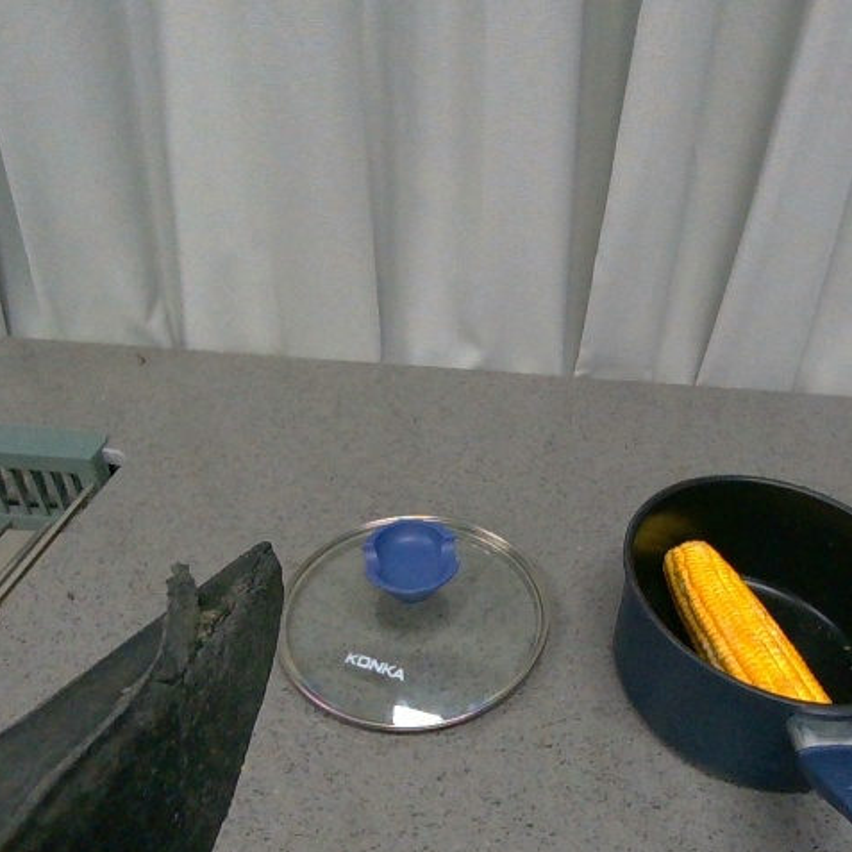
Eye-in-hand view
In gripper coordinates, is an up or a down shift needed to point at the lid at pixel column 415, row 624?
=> Down.
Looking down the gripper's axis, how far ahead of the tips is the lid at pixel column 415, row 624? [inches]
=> 9.7in.
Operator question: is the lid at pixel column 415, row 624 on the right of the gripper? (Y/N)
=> N.
